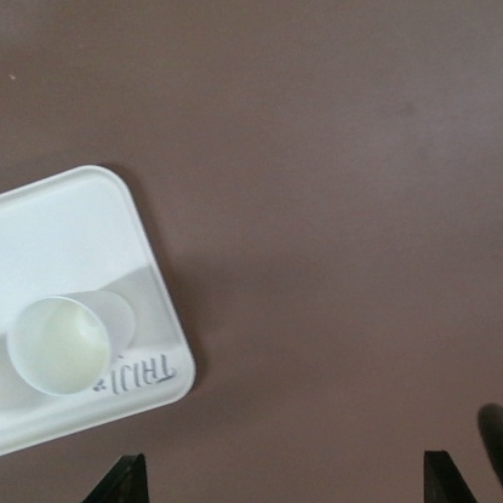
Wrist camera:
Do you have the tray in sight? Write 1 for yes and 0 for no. 1
